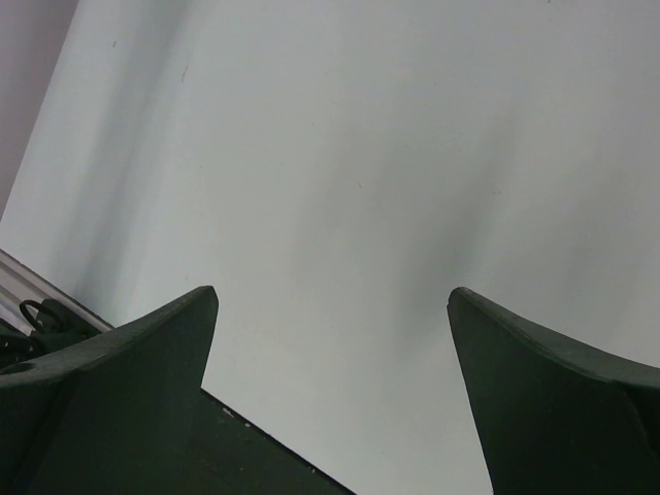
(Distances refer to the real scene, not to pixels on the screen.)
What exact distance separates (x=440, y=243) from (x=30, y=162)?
0.59m

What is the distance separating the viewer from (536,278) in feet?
1.02

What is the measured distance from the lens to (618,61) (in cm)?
30.5

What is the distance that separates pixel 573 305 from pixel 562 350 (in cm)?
25.0

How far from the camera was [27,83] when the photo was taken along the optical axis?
583 mm

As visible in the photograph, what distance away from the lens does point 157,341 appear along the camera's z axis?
0.10 meters

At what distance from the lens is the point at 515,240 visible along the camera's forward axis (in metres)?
0.32

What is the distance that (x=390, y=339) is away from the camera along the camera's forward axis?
34.9 cm

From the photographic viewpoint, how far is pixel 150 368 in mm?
99

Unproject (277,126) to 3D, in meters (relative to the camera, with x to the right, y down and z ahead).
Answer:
(-0.059, -0.128, 0.418)

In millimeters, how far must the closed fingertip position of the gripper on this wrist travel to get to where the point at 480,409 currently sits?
62

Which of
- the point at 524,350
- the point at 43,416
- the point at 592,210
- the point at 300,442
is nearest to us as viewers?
the point at 43,416

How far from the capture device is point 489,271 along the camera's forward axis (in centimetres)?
32.4

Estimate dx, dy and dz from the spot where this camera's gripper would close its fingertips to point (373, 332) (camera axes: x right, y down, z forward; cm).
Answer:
(3.6, 5.6, 20.6)

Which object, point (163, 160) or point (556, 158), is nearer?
point (556, 158)

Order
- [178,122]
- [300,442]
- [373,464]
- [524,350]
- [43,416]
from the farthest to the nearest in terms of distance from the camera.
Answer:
1. [178,122]
2. [300,442]
3. [373,464]
4. [524,350]
5. [43,416]

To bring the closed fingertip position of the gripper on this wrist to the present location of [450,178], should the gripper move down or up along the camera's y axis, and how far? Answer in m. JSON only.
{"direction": "up", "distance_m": 0.078}

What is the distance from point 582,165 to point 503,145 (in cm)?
6.0

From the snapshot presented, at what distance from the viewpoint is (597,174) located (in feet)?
0.99

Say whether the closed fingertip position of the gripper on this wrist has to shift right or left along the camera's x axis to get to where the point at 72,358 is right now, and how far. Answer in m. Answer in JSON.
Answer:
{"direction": "left", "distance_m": 0.054}

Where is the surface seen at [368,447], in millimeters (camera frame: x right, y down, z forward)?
(29, 170, 346)

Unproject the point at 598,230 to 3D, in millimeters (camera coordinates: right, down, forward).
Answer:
(197, -15, 298)

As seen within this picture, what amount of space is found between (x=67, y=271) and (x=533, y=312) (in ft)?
1.79

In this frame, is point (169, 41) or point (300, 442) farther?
point (169, 41)

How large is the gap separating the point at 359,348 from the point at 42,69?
0.62 m

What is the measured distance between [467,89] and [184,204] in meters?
0.32

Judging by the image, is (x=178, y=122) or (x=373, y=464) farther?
(x=178, y=122)
